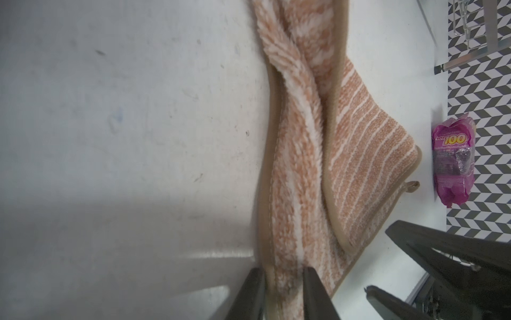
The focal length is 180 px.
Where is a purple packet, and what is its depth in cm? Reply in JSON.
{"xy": [453, 163], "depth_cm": 33.5}
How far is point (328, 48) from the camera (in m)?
0.09
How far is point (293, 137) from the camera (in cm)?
9.4
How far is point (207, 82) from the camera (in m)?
0.08
